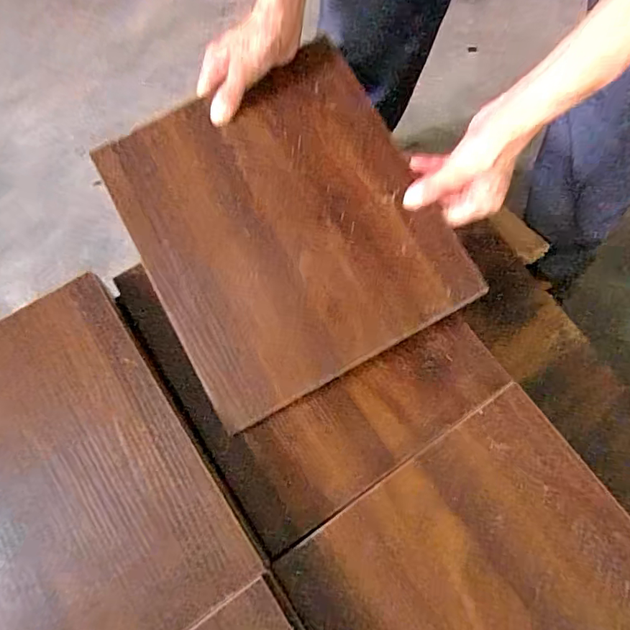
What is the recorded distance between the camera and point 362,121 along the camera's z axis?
53.6cm

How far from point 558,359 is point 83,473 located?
0.701 meters

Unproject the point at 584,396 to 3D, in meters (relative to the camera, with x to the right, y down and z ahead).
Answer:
(0.421, 0.128, 0.751)

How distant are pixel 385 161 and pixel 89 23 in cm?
115.7

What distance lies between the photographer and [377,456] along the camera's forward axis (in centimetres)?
47.7

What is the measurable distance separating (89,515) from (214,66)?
18.31 inches

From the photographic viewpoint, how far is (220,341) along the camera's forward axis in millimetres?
494

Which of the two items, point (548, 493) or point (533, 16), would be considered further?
point (533, 16)

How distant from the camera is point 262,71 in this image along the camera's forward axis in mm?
512

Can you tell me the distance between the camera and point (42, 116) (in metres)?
1.161

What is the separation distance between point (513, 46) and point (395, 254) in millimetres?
952

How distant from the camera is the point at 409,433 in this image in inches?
19.12

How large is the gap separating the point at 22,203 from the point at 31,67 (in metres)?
0.521

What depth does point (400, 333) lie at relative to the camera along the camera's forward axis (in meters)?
0.495

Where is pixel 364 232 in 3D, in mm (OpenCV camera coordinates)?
(52, -88, 510)

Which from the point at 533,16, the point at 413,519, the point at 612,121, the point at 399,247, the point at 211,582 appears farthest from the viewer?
the point at 533,16

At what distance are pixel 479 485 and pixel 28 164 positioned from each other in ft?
3.786

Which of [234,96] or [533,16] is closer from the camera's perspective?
[234,96]

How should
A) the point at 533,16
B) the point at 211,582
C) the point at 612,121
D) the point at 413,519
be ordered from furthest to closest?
1. the point at 533,16
2. the point at 612,121
3. the point at 413,519
4. the point at 211,582

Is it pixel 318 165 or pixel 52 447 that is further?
pixel 318 165

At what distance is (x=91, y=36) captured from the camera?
123.5cm

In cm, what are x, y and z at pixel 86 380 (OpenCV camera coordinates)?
(-22.3, 6.4, 46.8)

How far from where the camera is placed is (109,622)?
39.6cm
